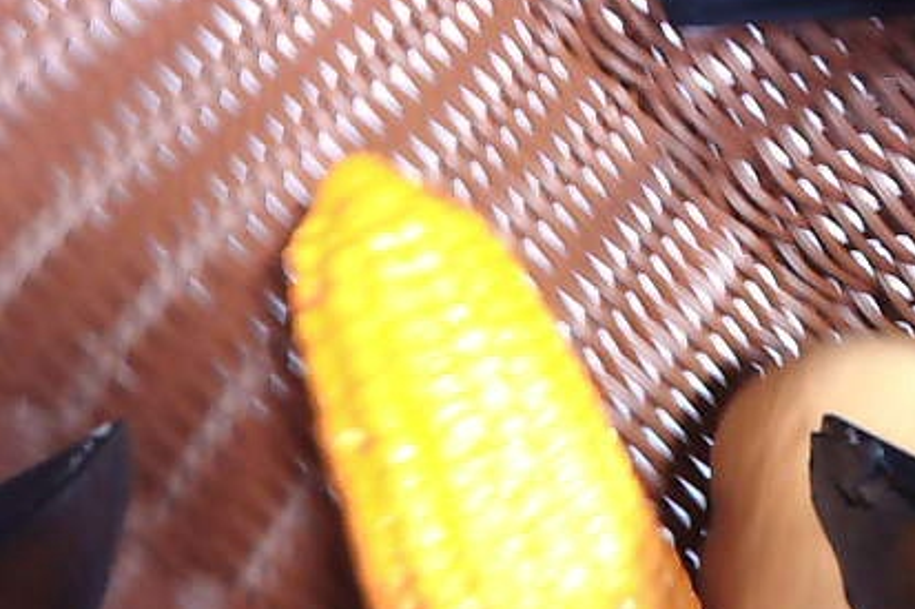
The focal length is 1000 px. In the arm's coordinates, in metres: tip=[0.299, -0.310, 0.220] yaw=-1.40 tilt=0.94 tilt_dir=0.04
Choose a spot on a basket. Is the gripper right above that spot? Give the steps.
Basket: pixel (191, 52)
Where the gripper would land: (448, 511)
Offset right in the picture ≈ -0.050 m
Offset up in the picture ≈ 0.090 m
Picture right, in the arm's axes = (cos(yaw), sin(yaw)) = (cos(-1.40), sin(-1.40)) = (0.170, -0.985)
Picture up, in the arm's axes = (-sin(yaw), cos(yaw)) = (0.985, 0.170)
Move = offset right × picture right + offset up × picture up = -0.050 × (0.170, -0.985) + 0.090 × (0.985, 0.170) = (0.080, 0.065) m
Target = tip + move = (0.299, -0.310) + (0.080, 0.065) = (0.379, -0.245) m
Length of the move = √(0.080² + 0.065²) = 0.103 m
Lined up (within 0.02 m)? 0.103 ≥ 0.02, so no
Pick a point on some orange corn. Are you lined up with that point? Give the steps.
Orange corn: pixel (492, 514)
Where the gripper would land: (448, 511)
Offset right in the picture ≈ 0.007 m
Offset up in the picture ≈ 0.000 m
Picture right, in the arm's axes = (cos(yaw), sin(yaw)) = (cos(-1.40), sin(-1.40)) = (0.170, -0.985)
Picture up, in the arm's axes = (-sin(yaw), cos(yaw)) = (0.985, 0.170)
Move = offset right × picture right + offset up × picture up = 0.007 × (0.170, -0.985) + 0.000 × (0.985, 0.170) = (0.001, -0.007) m
Target = tip + move = (0.299, -0.310) + (0.001, -0.007) = (0.300, -0.317) m
Length of the move = √(0.001² + (-0.007)²) = 0.007 m
Lined up (within 0.02 m)? 0.007 < 0.02, so yes
